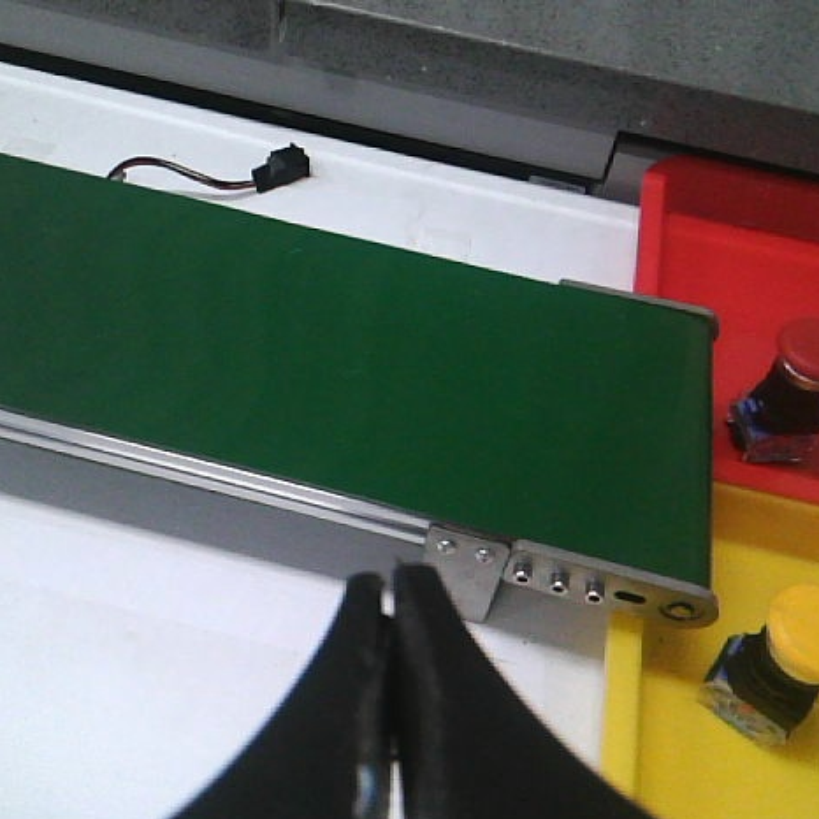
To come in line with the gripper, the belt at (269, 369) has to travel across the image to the right.
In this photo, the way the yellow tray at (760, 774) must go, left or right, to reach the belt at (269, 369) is left.
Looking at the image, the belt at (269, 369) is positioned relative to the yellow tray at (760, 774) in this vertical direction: up.
